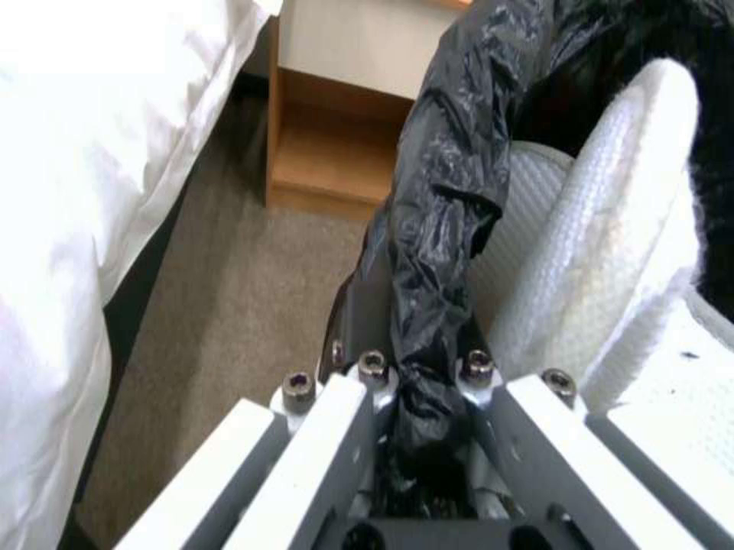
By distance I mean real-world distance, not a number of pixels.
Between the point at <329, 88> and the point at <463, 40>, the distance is 958 mm.
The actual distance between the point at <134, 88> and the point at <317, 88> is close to 808 mm.
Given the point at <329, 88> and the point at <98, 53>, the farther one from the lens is the point at <329, 88>.
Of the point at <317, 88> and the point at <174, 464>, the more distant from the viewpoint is the point at <317, 88>.
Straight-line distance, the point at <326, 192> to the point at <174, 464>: 528 mm.
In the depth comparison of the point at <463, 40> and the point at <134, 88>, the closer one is the point at <463, 40>.
